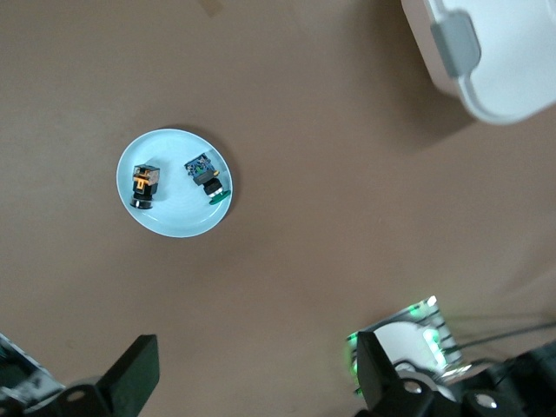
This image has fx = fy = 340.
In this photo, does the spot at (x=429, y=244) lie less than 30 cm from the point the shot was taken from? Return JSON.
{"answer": false}
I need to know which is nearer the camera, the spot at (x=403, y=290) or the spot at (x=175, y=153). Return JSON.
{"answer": "spot at (x=175, y=153)"}
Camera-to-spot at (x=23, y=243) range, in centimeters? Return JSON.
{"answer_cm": 59.2}
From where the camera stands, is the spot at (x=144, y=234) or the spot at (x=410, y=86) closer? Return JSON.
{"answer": "spot at (x=410, y=86)"}
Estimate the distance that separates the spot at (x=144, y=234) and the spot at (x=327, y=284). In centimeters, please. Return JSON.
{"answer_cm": 35.2}
